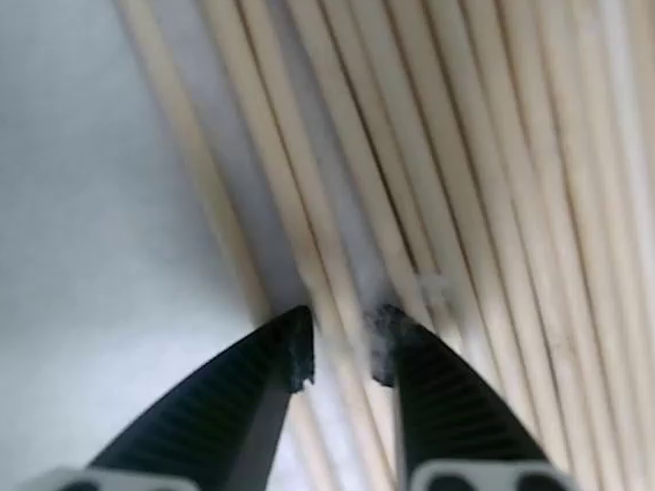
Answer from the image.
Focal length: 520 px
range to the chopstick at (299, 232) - 12.5 centimetres
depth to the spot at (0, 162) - 11.4 centimetres
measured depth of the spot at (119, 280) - 12.6 centimetres
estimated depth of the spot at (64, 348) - 13.1 centimetres
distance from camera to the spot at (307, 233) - 12.5 centimetres
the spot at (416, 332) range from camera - 11.9 centimetres
